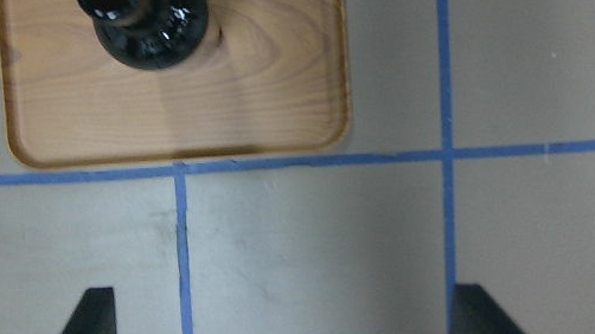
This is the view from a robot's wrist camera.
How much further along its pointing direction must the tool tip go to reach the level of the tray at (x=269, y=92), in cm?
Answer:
About 34 cm along the axis.
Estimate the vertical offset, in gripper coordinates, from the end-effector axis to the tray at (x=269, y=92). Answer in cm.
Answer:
Go 3 cm up.
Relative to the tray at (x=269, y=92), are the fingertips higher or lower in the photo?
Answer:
In the photo, the fingertips appear lower than the tray at (x=269, y=92).
